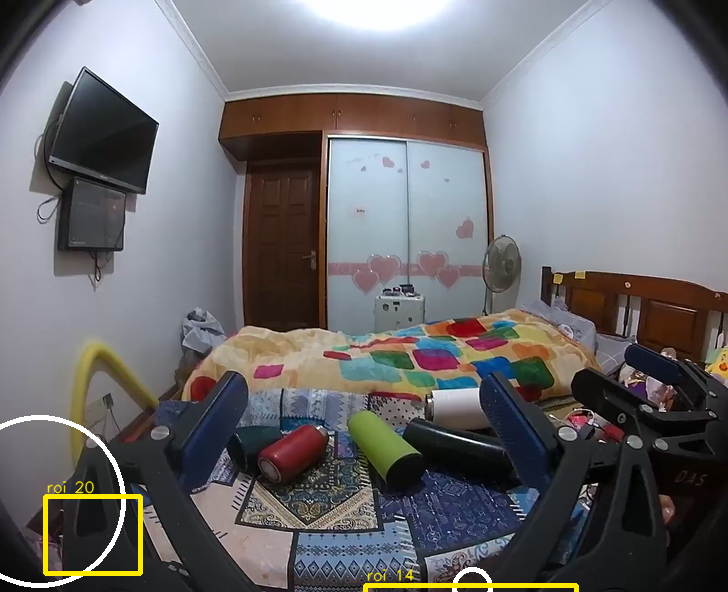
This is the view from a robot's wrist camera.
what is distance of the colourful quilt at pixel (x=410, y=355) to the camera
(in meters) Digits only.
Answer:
0.97
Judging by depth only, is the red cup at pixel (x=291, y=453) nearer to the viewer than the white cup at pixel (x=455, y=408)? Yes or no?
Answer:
Yes
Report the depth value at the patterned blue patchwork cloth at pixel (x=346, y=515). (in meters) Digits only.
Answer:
0.27
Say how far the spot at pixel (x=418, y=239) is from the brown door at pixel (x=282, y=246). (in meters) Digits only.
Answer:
1.41
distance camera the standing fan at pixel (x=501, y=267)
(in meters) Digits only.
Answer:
1.86
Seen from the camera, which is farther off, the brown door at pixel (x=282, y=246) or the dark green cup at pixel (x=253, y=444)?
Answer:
brown door
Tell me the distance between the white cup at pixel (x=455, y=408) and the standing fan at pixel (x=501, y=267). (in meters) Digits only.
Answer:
1.69
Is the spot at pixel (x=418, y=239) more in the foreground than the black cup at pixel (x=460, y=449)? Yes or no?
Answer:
No
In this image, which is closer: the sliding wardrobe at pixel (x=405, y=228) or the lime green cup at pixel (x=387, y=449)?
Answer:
lime green cup
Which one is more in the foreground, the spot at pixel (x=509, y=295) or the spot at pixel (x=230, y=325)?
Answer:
spot at pixel (x=509, y=295)
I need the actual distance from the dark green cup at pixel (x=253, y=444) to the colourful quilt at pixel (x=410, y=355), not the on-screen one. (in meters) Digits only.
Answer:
0.70
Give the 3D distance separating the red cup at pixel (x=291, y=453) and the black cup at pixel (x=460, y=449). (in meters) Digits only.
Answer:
0.24
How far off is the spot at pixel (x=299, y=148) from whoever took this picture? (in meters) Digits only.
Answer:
2.50
